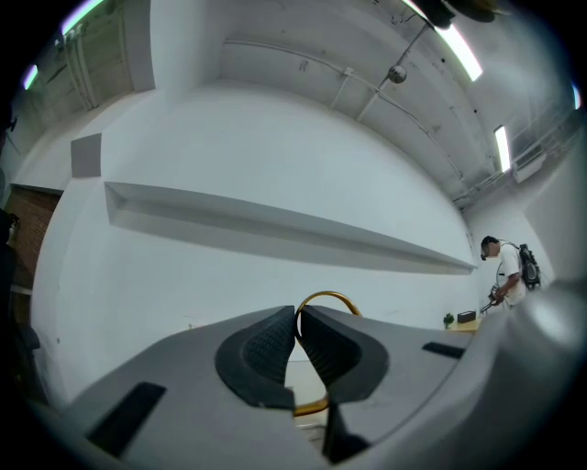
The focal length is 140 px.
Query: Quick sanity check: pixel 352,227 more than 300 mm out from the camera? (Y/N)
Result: Y
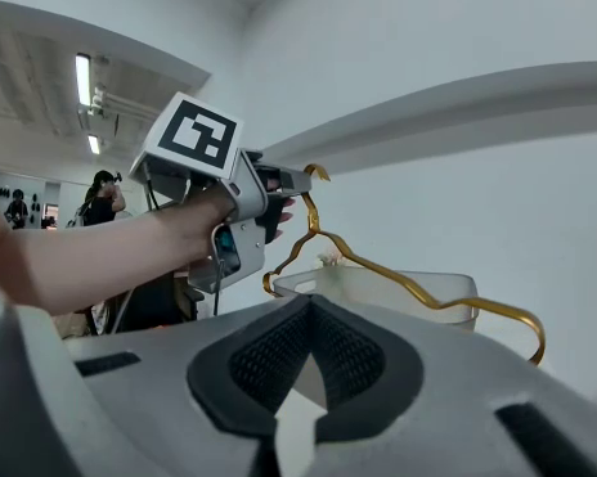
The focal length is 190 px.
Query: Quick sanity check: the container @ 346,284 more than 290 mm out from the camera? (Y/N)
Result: Y
